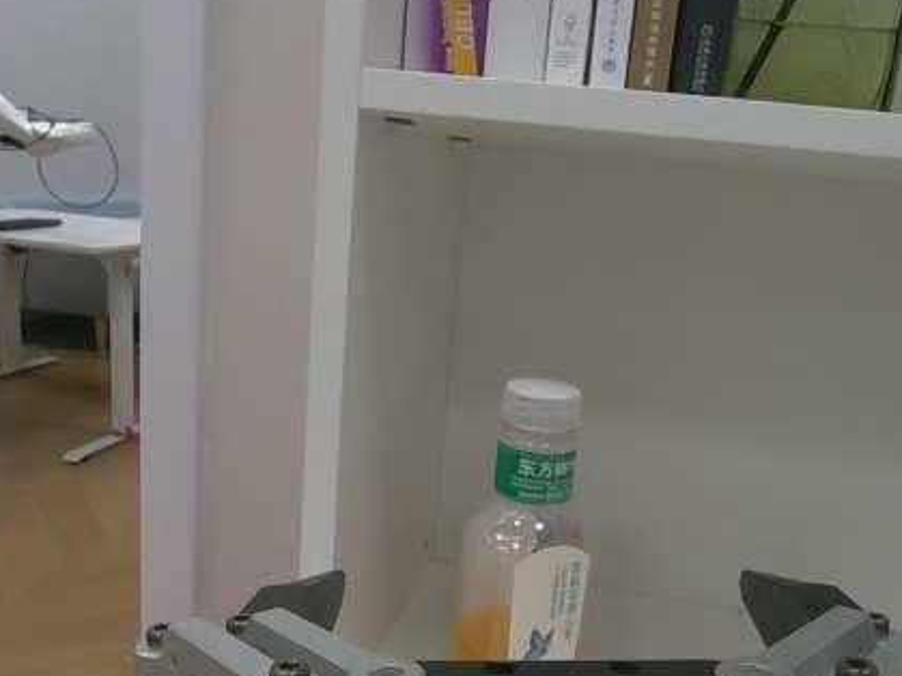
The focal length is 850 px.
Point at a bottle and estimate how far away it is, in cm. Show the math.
Position in the image: (524, 565)
Opposite edges: (471, 517), (578, 524)
Size in the image = sqrt((578 - 471)**2 + (524 - 517)**2) = 107 px
Real size ~ 5.6 cm
Distance = focal length * real size / size in the image = 850 * 5.6 / 107 = 44.5 cm
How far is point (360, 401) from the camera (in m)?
0.444
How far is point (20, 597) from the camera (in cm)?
198.4
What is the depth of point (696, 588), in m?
0.657
